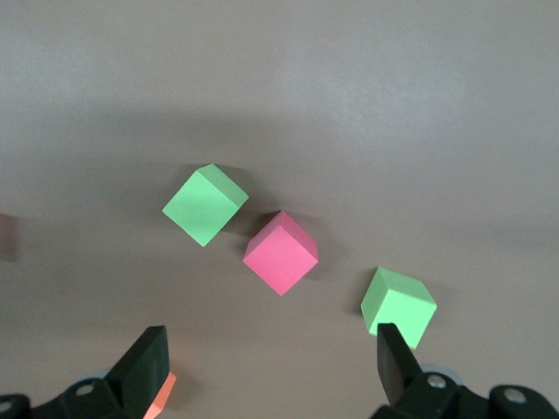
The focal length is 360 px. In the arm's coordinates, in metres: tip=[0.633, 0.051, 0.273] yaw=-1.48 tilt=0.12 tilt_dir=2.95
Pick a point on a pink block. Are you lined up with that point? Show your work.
Pink block: pixel (281, 253)
Spot straight below the gripper: (293, 197)
Gap right in the picture ≈ -0.011 m
Gap up in the picture ≈ -0.048 m
Picture right, in the arm's axes = (cos(yaw), sin(yaw)) = (cos(-1.48), sin(-1.48)) = (0.091, -0.996)
Picture up, in the arm's axes = (-sin(yaw), cos(yaw)) = (0.996, 0.091)
Move = gap right * picture right + gap up * picture up = -0.011 * (0.091, -0.996) + (-0.048) * (0.996, 0.091) = (-0.049, 0.007) m
Target = tip + move = (0.633, 0.051) + (-0.049, 0.007) = (0.584, 0.058) m
Length of the move = sqrt((-0.049)^2 + 0.007^2) = 0.049 m
Lined up (within 0.02 m)? 0.049 >= 0.02, so no
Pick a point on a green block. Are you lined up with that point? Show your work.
Green block: pixel (209, 198)
Spot straight below the gripper: (293, 197)
Gap right in the picture ≈ -0.084 m
Gap up in the picture ≈ 0.013 m
Picture right, in the arm's axes = (cos(yaw), sin(yaw)) = (cos(-1.48), sin(-1.48)) = (0.091, -0.996)
Picture up, in the arm's axes = (-sin(yaw), cos(yaw)) = (0.996, 0.091)
Move = gap right * picture right + gap up * picture up = -0.084 * (0.091, -0.996) + 0.013 * (0.996, 0.091) = (0.005, 0.085) m
Target = tip + move = (0.633, 0.051) + (0.005, 0.085) = (0.638, 0.136) m
Length of the move = sqrt(0.005^2 + 0.085^2) = 0.085 m
Lined up (within 0.02 m)? 0.085 >= 0.02, so no
